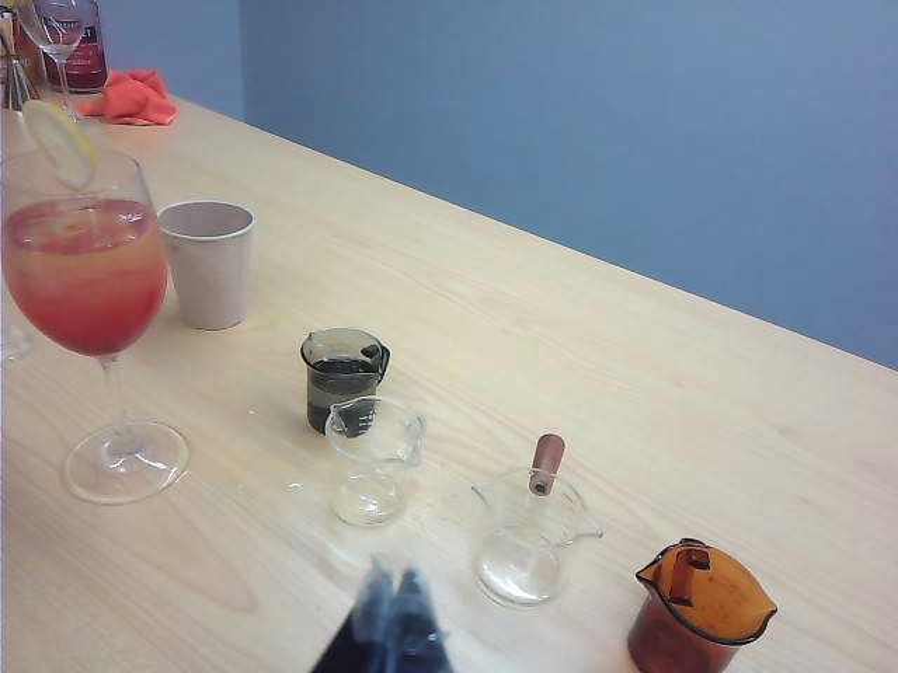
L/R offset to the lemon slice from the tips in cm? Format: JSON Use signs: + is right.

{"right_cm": -20.5}

